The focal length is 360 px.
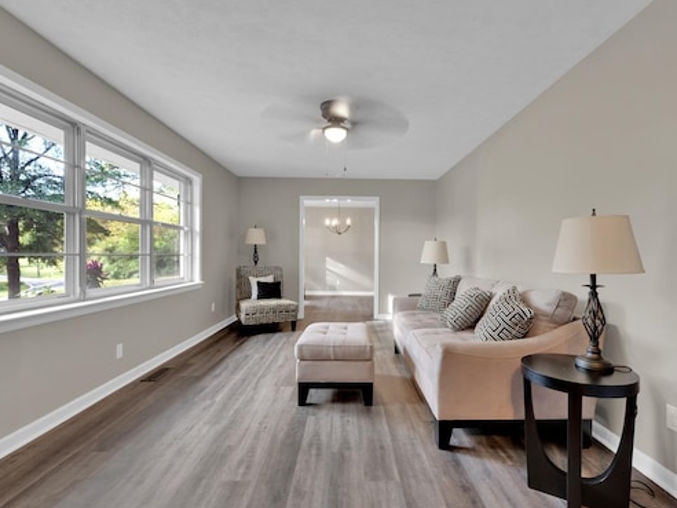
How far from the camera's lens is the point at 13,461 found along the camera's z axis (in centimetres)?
216

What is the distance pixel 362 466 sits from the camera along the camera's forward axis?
205 centimetres

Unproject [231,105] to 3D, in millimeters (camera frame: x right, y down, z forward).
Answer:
(-952, -1347, 3364)

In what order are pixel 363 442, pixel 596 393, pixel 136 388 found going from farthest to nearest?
pixel 136 388 > pixel 363 442 > pixel 596 393

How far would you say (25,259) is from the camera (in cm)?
251

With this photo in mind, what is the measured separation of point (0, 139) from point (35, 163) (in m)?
0.24

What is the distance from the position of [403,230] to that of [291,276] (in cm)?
216

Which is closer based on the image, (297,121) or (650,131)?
(650,131)

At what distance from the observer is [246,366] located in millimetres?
3839

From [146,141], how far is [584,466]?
4342 millimetres

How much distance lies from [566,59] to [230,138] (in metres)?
3.41

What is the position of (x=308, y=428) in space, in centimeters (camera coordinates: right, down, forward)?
(-19, 119, 249)

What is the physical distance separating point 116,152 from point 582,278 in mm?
3975

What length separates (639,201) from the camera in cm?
192

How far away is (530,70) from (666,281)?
5.57 feet

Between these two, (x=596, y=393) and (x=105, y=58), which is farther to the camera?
(x=105, y=58)

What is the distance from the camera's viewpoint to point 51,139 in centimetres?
270

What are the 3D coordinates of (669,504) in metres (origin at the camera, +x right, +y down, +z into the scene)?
(1.58, 1.19, 1.64)

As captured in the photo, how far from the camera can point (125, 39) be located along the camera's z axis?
2408mm

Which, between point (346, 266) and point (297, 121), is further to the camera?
point (346, 266)

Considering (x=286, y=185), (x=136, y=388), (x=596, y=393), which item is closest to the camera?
(x=596, y=393)

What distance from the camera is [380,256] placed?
21.2 ft

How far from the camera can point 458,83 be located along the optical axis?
2793 millimetres
